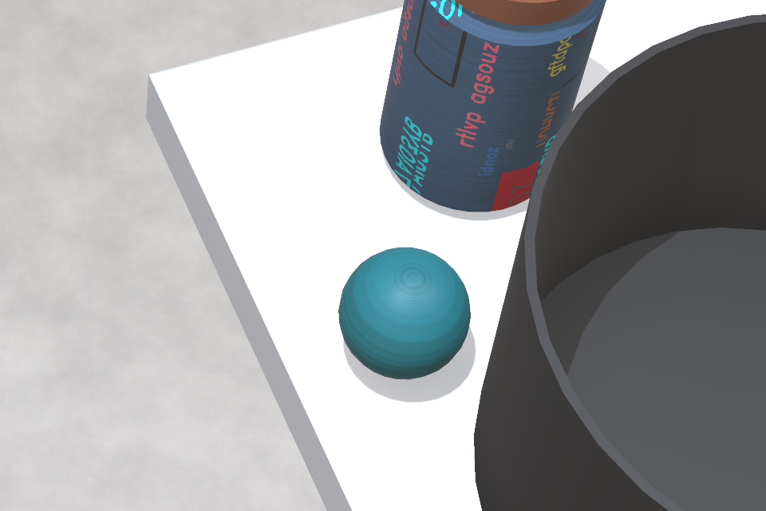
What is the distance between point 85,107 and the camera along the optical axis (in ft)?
5.67

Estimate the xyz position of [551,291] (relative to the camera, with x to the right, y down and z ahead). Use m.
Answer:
(0.057, 0.012, 0.802)

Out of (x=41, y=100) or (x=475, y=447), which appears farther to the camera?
(x=41, y=100)

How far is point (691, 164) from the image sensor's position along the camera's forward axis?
2.586 ft

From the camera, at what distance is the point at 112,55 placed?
175.7 centimetres

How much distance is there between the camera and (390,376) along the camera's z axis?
0.76 metres

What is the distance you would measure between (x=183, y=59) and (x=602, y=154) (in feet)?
3.42

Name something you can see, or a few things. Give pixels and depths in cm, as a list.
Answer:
- ball [404,313]: 74.8 cm

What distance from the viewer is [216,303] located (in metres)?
1.65

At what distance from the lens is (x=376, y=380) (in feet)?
2.56

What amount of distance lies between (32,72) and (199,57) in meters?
0.12

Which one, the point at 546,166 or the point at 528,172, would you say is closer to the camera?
the point at 546,166

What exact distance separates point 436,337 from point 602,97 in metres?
0.10

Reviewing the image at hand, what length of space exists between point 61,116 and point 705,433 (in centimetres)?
101.5

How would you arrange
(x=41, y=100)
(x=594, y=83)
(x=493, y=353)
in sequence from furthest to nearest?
(x=41, y=100)
(x=594, y=83)
(x=493, y=353)

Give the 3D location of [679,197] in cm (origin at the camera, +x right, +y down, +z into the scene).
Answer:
(10.0, -2.0, 80.4)

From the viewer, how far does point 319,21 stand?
179.9 cm

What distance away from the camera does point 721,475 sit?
77.1cm
